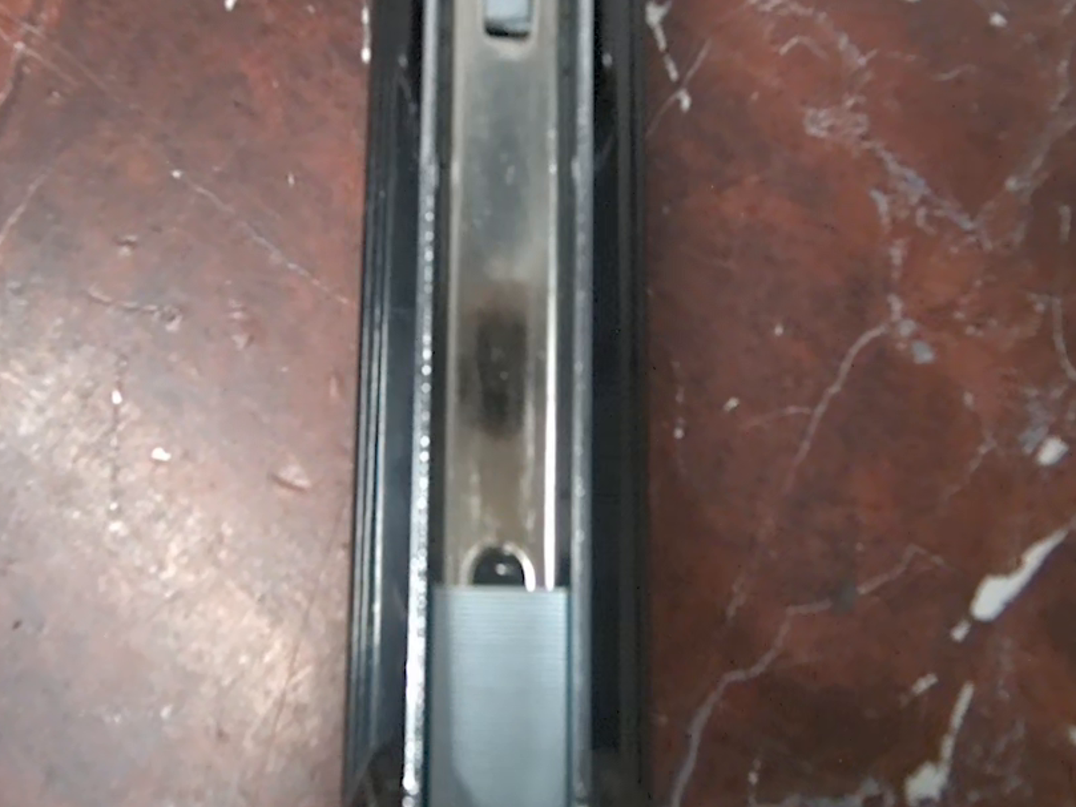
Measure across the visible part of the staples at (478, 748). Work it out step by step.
Actual size: about 1.2 cm
Opposite edges: (428, 748), (568, 748)
Apparent size = 568 - 428 = 140 px
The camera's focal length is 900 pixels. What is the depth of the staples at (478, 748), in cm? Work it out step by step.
Distance = focal length * actual size / apparent size = 900 * 1.2 / 140 = 7.7 cm
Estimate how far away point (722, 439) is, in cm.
11.1
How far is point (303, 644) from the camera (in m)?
0.113
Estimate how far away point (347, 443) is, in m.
0.114
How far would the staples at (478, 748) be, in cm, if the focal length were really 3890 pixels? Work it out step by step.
Distance = focal length * actual size / apparent size = 3890 * 1.2 / 140 = 33.3 cm
